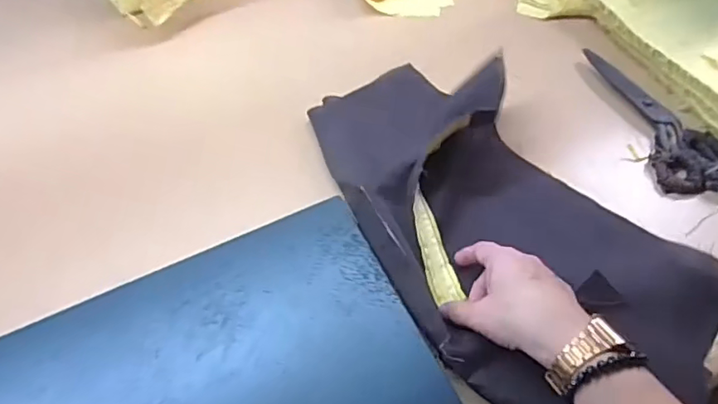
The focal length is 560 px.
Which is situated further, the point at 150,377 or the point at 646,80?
the point at 646,80

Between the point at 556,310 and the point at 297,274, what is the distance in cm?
22.0

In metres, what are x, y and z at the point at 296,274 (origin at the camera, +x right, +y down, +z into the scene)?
(-0.052, 0.062, 0.489)

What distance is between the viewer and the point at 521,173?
561mm

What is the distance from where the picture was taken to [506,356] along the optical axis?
0.413 m

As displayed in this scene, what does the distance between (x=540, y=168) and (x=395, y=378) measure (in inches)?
10.90

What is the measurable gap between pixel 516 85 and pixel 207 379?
0.448m

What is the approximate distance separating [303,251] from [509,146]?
24.7 cm

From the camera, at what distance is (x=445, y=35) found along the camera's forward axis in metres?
0.713

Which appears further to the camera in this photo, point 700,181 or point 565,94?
point 565,94

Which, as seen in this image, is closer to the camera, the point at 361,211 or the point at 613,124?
the point at 361,211

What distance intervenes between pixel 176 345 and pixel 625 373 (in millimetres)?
327

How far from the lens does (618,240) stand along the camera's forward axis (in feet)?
1.660

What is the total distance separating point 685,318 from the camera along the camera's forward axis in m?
0.449

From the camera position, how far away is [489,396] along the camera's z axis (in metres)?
0.413

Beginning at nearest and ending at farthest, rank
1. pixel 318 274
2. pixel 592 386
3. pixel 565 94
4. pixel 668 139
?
pixel 592 386 → pixel 318 274 → pixel 668 139 → pixel 565 94

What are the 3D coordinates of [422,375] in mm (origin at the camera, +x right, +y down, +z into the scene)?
(49, 131, 419)

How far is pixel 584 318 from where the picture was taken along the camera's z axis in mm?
375

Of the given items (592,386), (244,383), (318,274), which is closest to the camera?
(592,386)

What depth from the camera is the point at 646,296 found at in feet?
1.517

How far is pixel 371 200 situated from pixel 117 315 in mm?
226

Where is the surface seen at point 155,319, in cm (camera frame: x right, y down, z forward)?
(-16.1, 9.4, 46.6)

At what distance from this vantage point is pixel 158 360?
0.442m
